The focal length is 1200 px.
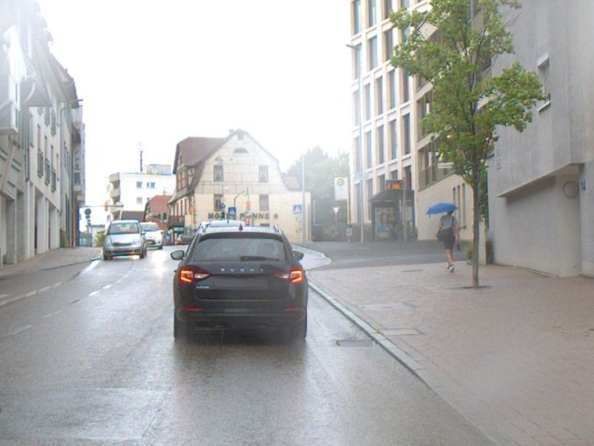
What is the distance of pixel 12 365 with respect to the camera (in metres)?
13.6

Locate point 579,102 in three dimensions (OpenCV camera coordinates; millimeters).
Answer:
(6252, -2531, 26649)

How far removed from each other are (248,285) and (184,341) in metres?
1.15

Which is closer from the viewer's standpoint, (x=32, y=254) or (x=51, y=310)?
(x=51, y=310)

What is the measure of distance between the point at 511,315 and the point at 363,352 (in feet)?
16.6

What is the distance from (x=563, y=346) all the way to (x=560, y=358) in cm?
93

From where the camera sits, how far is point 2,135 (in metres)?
40.7

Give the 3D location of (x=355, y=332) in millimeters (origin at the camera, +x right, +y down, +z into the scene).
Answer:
(829, 1483, 16992)

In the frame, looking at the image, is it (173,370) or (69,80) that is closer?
(173,370)

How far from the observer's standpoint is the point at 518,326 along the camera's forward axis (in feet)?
54.7

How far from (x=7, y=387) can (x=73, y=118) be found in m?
69.1

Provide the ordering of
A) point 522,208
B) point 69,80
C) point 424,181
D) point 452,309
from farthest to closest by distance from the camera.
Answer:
point 424,181 → point 69,80 → point 522,208 → point 452,309

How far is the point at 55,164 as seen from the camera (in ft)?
201

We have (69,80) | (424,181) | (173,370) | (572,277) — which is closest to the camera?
(173,370)

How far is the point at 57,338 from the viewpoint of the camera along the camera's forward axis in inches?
644

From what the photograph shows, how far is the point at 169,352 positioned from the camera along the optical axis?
1422cm

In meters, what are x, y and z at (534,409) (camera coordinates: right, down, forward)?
(1.96, 1.47, 9.97)

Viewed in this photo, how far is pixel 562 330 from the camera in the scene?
52.2ft

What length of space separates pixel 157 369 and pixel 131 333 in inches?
175

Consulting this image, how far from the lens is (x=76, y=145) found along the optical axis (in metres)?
79.0

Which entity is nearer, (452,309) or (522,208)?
(452,309)

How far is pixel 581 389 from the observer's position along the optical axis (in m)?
11.3

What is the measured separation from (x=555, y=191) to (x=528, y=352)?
16059 mm
